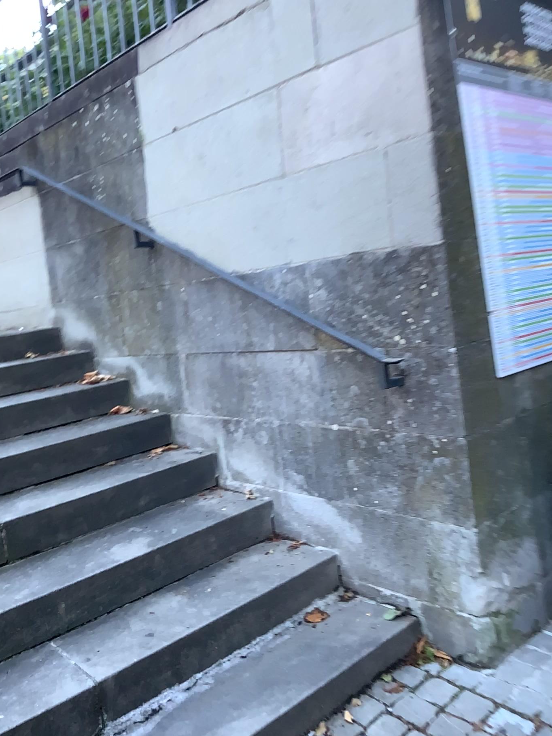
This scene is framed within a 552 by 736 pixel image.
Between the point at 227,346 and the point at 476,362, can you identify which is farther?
the point at 227,346

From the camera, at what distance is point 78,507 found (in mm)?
2384

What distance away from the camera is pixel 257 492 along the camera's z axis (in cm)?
265

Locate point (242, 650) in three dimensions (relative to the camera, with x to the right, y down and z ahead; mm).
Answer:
(-104, 874, 2026)

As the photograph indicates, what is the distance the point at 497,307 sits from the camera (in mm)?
2065

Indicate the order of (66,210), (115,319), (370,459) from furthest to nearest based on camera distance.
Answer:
(66,210) > (115,319) > (370,459)

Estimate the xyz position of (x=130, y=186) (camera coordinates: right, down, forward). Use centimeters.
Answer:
(-70, -87, 309)

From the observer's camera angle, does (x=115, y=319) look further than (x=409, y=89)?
Yes

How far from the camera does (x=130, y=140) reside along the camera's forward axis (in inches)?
120

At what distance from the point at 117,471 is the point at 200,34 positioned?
1.80 meters

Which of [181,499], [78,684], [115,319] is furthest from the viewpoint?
[115,319]

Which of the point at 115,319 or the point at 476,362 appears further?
the point at 115,319

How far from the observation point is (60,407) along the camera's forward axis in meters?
3.00

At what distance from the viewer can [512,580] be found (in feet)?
6.61

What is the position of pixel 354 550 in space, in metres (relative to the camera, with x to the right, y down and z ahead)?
(0.28, 0.64, 2.30)

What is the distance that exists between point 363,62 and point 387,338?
873mm

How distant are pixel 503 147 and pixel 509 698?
1.67m

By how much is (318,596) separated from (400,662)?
1.19 ft

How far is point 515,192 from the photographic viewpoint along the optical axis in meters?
2.14

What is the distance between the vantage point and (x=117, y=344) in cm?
333

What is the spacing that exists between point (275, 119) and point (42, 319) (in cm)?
244

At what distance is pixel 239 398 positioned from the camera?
105 inches

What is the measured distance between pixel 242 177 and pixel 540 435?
4.70 ft
